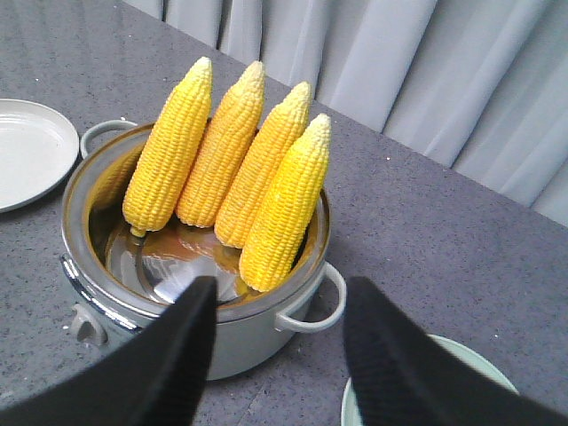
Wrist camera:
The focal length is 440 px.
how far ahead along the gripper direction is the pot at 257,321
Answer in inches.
Approx. 7.2 inches.
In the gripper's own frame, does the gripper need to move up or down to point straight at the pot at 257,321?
For pointing at the pot at 257,321, the required vertical shift in the gripper frame is down.
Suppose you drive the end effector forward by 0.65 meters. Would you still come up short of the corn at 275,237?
no
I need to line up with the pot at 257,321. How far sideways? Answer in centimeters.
I'd say 1.9 centimeters to the left.
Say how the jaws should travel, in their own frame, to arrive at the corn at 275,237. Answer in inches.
You'd move 0.2 inches to the left, 4.2 inches down and 10.2 inches forward.
